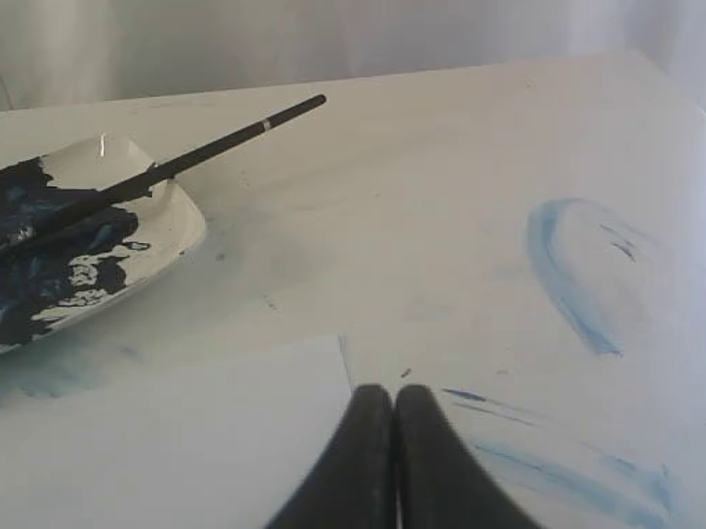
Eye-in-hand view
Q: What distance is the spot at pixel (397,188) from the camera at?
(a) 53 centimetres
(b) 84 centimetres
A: a
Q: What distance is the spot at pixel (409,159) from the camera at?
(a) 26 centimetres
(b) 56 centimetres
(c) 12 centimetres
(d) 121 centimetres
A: b
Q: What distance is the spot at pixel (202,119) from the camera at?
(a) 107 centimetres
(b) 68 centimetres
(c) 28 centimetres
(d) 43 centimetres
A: b
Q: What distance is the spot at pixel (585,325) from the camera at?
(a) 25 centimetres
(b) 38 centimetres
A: b
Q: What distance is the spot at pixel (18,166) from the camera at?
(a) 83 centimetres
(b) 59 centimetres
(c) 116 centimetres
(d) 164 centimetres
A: b
